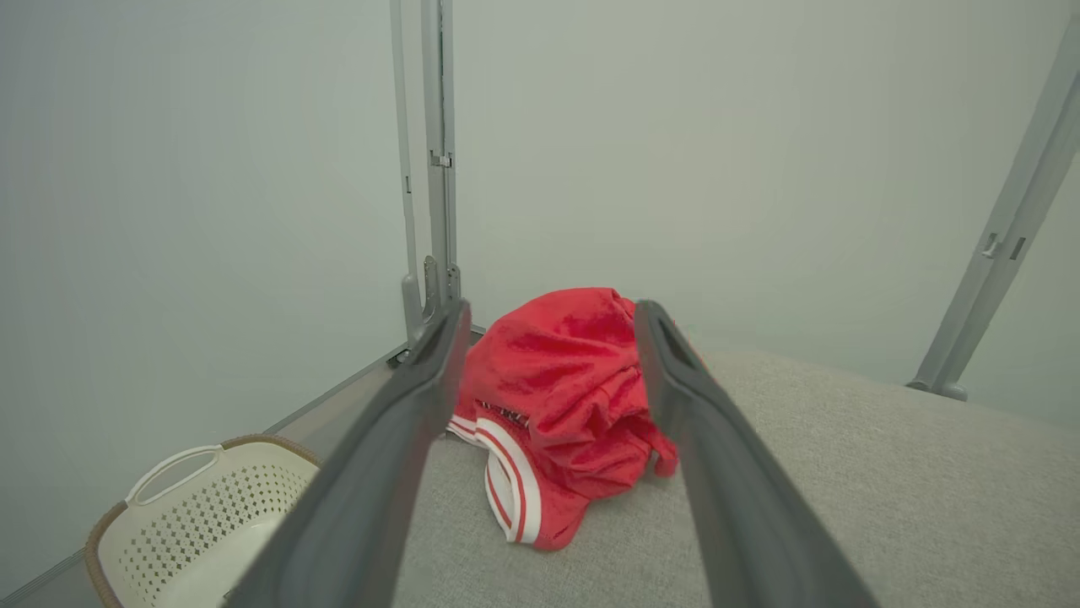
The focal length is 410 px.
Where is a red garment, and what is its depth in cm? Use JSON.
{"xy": [564, 405], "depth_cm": 25.2}
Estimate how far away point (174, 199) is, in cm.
48.3
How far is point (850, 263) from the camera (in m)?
0.666
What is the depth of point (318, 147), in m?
0.654
